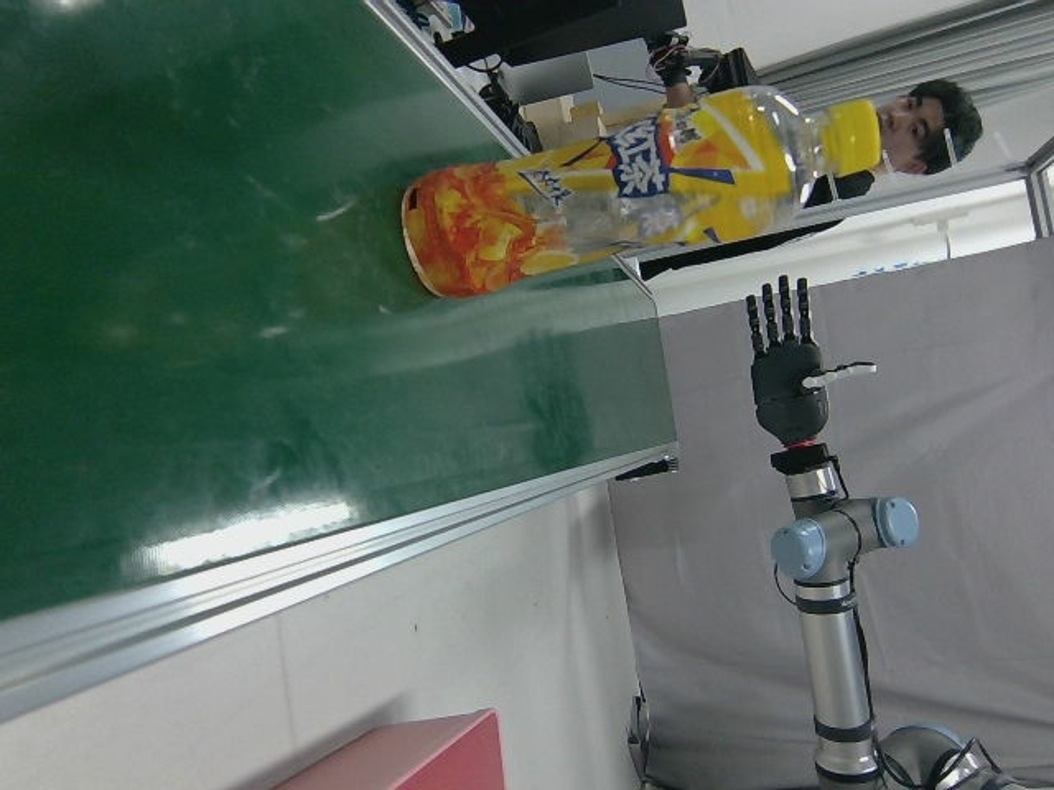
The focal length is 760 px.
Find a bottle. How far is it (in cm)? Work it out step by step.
Pixel: (715, 171)
Edges: (411, 254), (876, 125)
Apparent span = sqrt((876 - 411)**2 + (254 - 125)**2) = 483 px
True span ~ 21.7 cm
Depth = focal length * true span / apparent span = 760 * 21.7 / 483 = 34.1 cm
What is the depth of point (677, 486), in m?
1.61
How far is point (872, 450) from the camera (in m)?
1.52
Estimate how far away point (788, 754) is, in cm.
152.1
